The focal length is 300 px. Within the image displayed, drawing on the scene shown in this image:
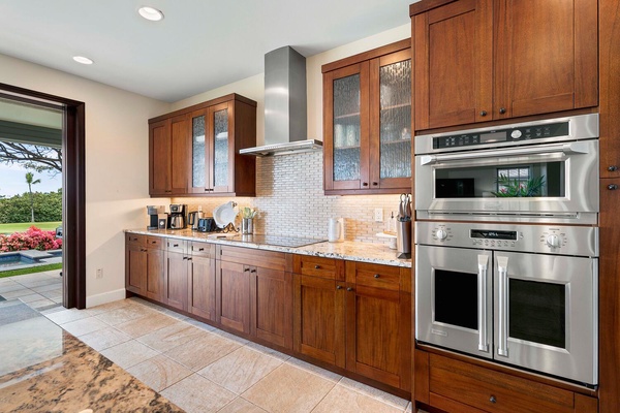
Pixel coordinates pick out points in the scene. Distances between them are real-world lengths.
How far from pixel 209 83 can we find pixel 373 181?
8.68 feet

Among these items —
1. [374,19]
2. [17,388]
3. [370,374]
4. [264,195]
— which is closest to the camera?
[17,388]

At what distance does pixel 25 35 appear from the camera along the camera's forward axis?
268cm

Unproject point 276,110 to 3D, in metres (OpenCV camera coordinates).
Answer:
(-0.34, -0.96, 3.00)

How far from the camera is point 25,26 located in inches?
99.9

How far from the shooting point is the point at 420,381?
1836 millimetres

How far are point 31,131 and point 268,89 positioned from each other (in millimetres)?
2948

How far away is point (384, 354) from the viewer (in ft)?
6.58

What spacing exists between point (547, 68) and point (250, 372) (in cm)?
269

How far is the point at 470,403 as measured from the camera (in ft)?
5.49

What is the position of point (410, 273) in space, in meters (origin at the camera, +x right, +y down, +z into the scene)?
(0.64, 0.42, 1.90)

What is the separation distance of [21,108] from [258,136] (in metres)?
2.67

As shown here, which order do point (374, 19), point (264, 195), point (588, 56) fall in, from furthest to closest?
point (264, 195), point (374, 19), point (588, 56)

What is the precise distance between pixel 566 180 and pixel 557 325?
0.72 meters

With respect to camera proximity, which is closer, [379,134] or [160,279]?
[379,134]

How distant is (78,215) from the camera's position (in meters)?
3.62

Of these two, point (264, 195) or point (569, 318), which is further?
point (264, 195)

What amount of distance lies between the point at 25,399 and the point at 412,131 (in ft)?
6.35

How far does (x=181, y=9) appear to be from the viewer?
2.34 meters

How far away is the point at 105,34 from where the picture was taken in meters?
2.66

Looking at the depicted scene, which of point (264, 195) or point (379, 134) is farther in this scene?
point (264, 195)

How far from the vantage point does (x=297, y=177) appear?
10.6 feet

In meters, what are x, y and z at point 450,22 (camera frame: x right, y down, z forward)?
(0.81, -1.06, 1.73)
